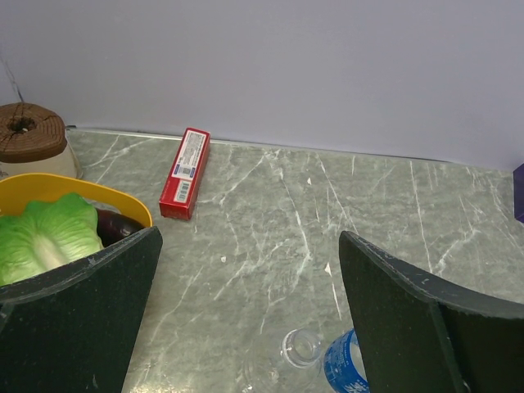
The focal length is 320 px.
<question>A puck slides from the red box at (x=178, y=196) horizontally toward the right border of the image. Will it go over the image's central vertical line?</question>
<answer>Yes.</answer>
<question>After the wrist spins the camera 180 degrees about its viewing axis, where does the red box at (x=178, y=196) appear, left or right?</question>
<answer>Right.</answer>
